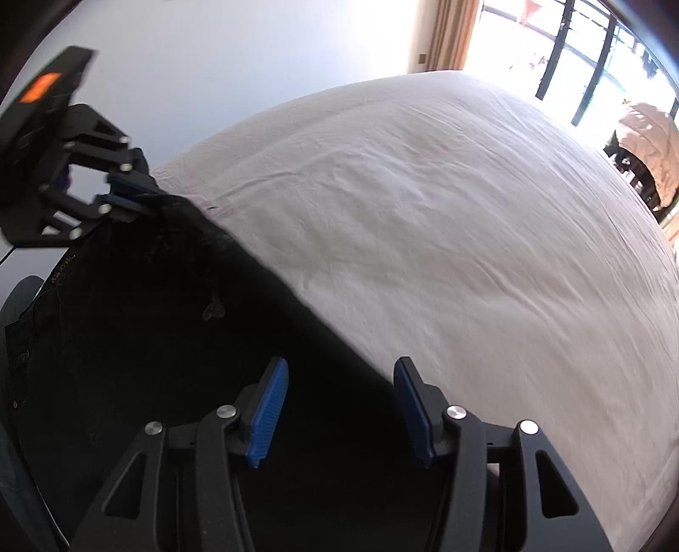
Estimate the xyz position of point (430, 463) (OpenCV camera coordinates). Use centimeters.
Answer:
(2.7, 5.1, 6.3)

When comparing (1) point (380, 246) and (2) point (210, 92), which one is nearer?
(1) point (380, 246)

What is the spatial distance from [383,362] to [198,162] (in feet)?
0.968

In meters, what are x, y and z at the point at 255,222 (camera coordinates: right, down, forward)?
(-0.073, -0.060, 0.212)

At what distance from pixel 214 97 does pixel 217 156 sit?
2.452ft

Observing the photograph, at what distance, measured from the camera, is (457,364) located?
0.163m

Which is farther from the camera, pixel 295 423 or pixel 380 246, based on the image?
pixel 380 246

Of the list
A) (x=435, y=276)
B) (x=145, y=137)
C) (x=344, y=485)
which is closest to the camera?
(x=344, y=485)

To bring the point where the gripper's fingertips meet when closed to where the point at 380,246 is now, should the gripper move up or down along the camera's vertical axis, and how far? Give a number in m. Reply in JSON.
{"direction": "up", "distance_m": 0.072}

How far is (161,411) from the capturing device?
0.451ft

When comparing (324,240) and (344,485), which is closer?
(344,485)

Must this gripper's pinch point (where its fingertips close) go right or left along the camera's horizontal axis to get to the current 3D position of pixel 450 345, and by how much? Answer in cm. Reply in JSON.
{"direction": "right", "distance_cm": 7.6}

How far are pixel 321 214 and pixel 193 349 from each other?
0.147m

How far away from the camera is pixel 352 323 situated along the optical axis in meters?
0.174

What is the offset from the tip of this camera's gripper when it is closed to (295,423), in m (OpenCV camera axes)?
(-0.028, 0.042, 0.012)

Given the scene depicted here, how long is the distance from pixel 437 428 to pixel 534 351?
16.6cm

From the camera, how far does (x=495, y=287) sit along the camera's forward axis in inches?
7.54

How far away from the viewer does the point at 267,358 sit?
0.159 m

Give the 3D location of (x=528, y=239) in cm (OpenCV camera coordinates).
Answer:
(19.9, -5.6, 21.9)

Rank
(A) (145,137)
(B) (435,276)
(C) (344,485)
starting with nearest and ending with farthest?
(C) (344,485), (B) (435,276), (A) (145,137)

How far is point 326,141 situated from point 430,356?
0.241 meters

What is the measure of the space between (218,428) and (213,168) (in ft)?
0.909

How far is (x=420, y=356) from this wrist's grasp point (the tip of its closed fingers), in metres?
0.064

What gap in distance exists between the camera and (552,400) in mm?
152

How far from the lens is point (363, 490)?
12.2 cm

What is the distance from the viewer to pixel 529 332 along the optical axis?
0.176m

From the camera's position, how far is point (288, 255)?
19.8 centimetres
